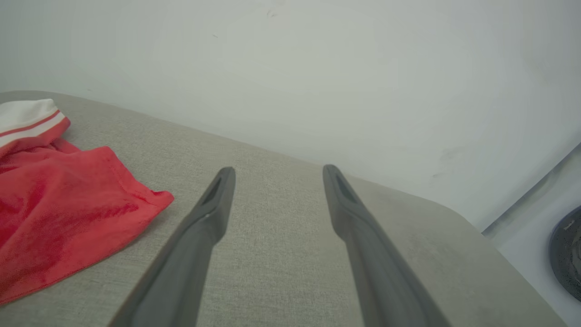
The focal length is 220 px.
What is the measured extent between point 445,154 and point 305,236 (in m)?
0.722

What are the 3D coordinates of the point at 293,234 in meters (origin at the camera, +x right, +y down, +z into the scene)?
(0.008, 0.102, 0.292)

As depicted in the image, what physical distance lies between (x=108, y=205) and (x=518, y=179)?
1.321m

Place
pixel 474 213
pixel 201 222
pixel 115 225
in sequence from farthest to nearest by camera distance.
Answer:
pixel 474 213
pixel 115 225
pixel 201 222

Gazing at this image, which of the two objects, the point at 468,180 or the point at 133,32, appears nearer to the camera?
the point at 133,32

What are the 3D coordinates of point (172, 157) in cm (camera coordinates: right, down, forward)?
(-17.2, 0.1, 33.0)

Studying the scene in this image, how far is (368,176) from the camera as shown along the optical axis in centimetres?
77.6

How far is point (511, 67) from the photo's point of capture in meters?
0.631

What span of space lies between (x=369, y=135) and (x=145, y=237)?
2.097ft

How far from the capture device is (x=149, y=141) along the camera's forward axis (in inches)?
13.59

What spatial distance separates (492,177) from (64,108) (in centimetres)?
129.8

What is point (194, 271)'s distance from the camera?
0.067 m

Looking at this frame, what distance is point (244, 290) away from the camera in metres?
0.210

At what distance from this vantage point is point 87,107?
37.2 cm

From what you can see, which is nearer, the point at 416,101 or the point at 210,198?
the point at 210,198

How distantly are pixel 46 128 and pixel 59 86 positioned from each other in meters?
0.429

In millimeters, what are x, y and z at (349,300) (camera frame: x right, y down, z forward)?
(69, 161, 243)

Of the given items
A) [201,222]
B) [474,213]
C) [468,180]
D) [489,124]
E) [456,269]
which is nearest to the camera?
[201,222]

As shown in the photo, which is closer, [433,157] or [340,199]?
[340,199]

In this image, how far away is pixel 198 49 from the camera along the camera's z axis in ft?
1.716

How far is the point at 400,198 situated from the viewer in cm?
53.0

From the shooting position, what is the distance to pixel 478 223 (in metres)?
1.001

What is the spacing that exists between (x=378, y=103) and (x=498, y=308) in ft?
1.682
